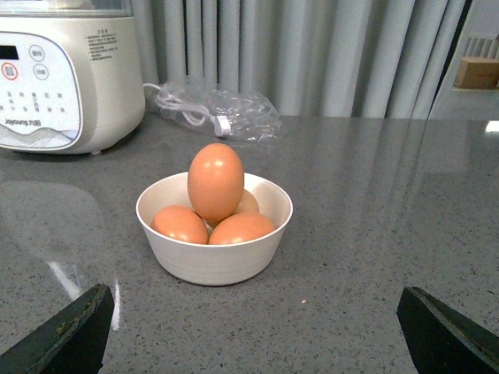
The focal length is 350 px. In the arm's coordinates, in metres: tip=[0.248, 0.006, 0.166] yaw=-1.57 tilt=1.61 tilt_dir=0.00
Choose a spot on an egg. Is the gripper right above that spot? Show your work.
Egg: pixel (216, 181)
Spot straight below the gripper: below the image
Offset right in the image: about -0.013 m
Offset up in the image: about 0.158 m
Image right, in the arm's axes = (cos(yaw), sin(yaw)) = (cos(-1.57), sin(-1.57)) = (0.001, -1.000)
Image up, in the arm's axes = (-sin(yaw), cos(yaw)) = (1.000, 0.001)
Move = offset right * image right + offset up * image up = -0.013 * (0.001, -1.000) + 0.158 * (1.000, 0.001) = (0.158, 0.013) m
Goal = tip + move = (0.248, 0.006) + (0.158, 0.013) = (0.406, 0.019) m
Length of the move = sqrt(0.158^2 + 0.013^2) = 0.159 m
Lined up (within 0.02 m)? 0.159 >= 0.02, so no
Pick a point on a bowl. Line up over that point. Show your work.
Bowl: pixel (213, 260)
Spot straight below the gripper: below the image
Offset right in the image: about -0.015 m
Offset up in the image: about 0.115 m
Image right, in the arm's axes = (cos(yaw), sin(yaw)) = (cos(-1.57), sin(-1.57)) = (0.001, -1.000)
Image up, in the arm's axes = (-sin(yaw), cos(yaw)) = (1.000, 0.001)
Move = offset right * image right + offset up * image up = -0.015 * (0.001, -1.000) + 0.115 * (1.000, 0.001) = (0.115, 0.015) m
Goal = tip + move = (0.248, 0.006) + (0.115, 0.015) = (0.363, 0.021) m
Length of the move = sqrt(0.115^2 + 0.015^2) = 0.116 m
Lined up to begin with (within 0.02 m)? 0.116 >= 0.02, so no
